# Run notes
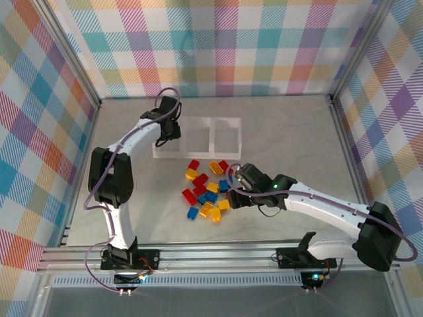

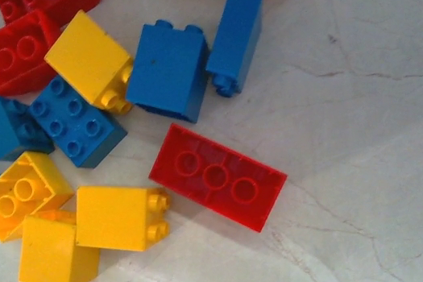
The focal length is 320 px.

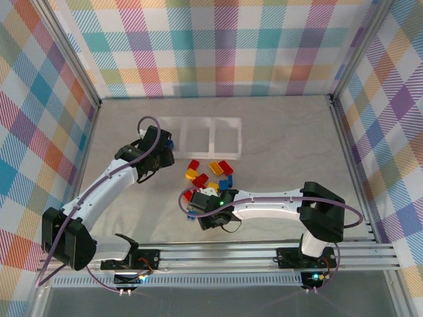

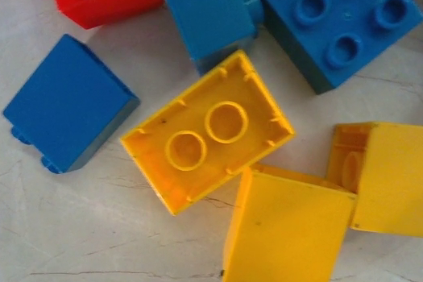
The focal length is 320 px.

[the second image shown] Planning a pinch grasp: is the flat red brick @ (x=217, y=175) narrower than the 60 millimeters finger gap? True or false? True.
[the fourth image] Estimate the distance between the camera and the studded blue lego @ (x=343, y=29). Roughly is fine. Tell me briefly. About 94 millimeters.
